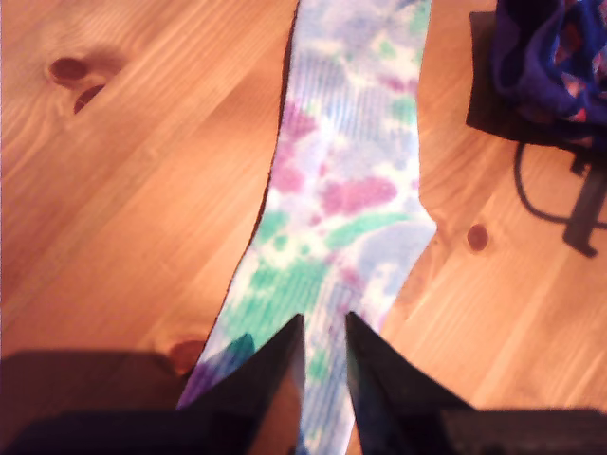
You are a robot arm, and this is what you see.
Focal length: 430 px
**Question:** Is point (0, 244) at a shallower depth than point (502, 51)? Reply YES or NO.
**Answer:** YES

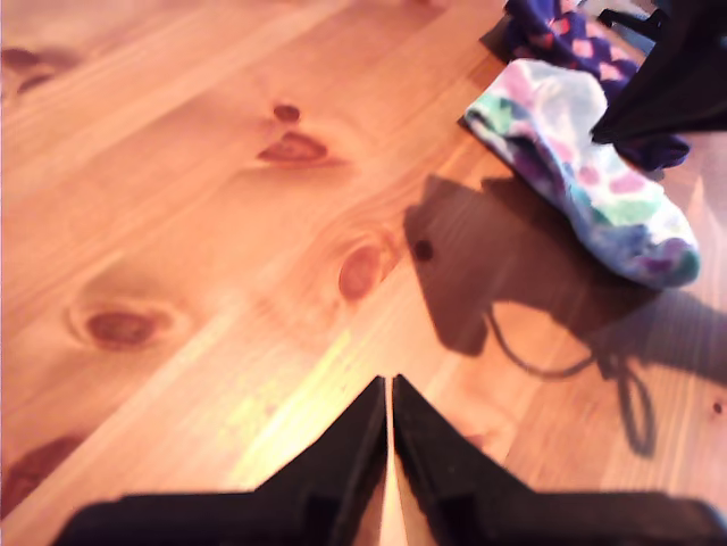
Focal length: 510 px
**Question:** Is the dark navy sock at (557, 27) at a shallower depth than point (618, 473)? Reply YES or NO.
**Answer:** NO

